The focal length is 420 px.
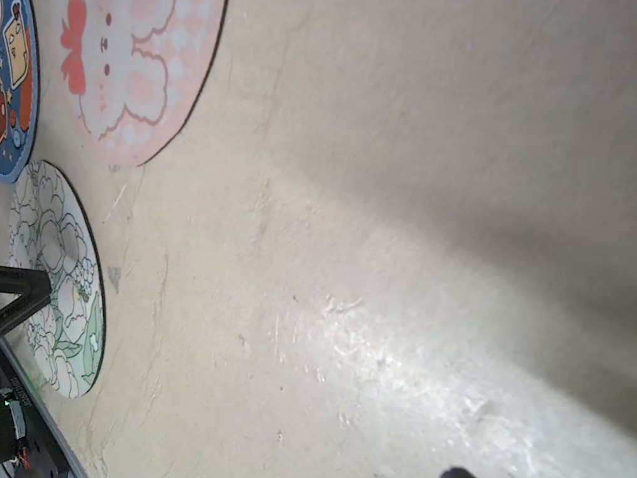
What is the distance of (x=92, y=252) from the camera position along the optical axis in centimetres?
27.1

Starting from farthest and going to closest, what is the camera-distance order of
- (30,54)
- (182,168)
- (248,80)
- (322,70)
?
(30,54)
(182,168)
(248,80)
(322,70)

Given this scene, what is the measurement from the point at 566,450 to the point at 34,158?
37.2 cm

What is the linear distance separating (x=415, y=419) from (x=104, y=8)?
25.2cm

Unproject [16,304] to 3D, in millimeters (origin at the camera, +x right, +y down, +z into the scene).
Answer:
(-198, 40, 245)

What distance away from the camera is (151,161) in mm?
222

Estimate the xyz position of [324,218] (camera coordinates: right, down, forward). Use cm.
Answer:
(0.1, -0.7, 16.3)

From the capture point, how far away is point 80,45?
0.251 metres

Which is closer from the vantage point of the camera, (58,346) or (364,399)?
(364,399)

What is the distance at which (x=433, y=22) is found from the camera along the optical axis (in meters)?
0.135

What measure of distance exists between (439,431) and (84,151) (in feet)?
0.842

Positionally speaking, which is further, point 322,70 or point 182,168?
point 182,168

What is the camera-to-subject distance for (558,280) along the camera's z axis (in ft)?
0.407

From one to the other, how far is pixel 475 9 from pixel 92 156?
9.06 inches

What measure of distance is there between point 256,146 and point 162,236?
81 mm

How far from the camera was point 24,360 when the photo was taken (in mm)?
373

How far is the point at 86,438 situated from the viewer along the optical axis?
30.5cm

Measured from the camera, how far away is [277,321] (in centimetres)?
18.0

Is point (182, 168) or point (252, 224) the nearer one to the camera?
point (252, 224)

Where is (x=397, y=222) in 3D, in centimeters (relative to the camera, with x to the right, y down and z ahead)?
(2.4, -0.5, 14.7)

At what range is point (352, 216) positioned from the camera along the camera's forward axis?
0.156 m

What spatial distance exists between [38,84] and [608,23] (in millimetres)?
340

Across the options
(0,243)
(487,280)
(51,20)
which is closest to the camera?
(487,280)
